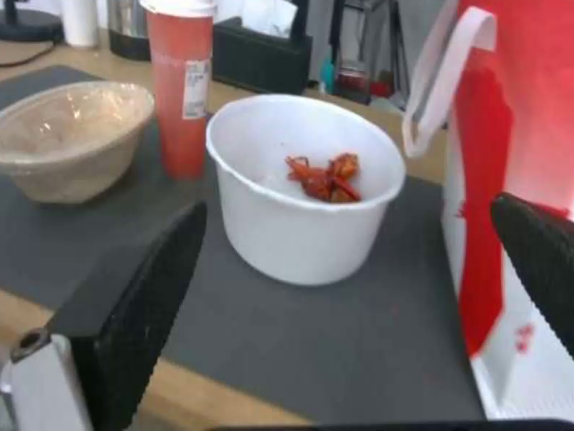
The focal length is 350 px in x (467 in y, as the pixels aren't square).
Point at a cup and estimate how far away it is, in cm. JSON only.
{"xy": [179, 5], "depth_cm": 40.0}
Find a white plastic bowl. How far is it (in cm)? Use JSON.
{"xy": [302, 239], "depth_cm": 34.7}
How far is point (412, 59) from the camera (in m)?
3.164
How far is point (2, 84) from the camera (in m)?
0.605
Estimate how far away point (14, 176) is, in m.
0.365
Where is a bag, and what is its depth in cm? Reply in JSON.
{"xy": [551, 81], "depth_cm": 24.7}
